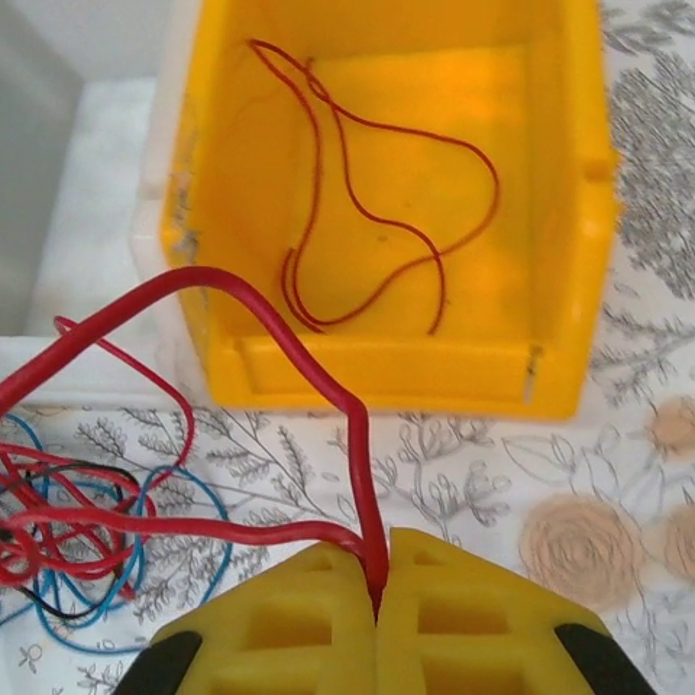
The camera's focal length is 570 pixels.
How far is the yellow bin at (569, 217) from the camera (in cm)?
15.8
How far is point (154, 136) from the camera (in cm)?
17.2
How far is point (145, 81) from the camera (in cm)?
28.1
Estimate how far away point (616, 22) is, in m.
0.24
